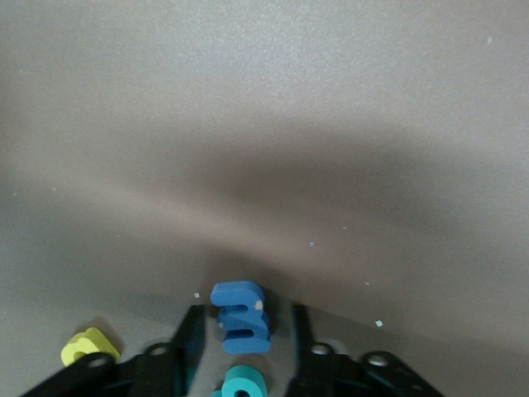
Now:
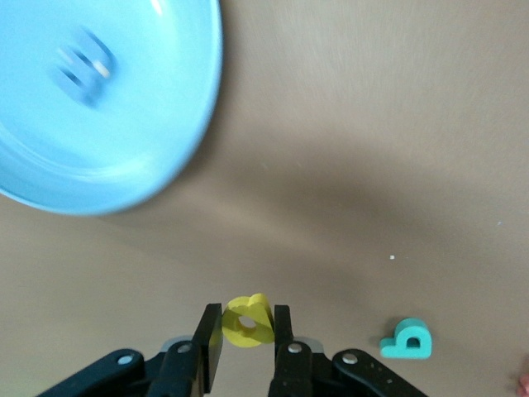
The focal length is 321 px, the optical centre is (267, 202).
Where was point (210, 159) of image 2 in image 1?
out of view
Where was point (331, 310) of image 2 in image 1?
hidden
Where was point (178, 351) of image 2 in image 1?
on the gripper
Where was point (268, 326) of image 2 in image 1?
moved
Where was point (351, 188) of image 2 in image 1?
[121, 212]
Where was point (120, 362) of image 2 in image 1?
on the gripper
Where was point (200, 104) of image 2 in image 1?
out of view
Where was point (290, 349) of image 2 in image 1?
on the gripper
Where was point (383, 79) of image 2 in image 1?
[120, 66]
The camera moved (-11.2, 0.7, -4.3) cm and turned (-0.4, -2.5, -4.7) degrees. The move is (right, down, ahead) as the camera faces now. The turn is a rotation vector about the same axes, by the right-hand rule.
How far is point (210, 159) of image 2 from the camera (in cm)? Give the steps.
Match in image 1: out of view, so can't triangulate
Estimated depth ≈ 20.0 cm
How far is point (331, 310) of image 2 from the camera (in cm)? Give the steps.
Match in image 1: hidden, so can't triangulate
Estimated depth ≈ 22.1 cm
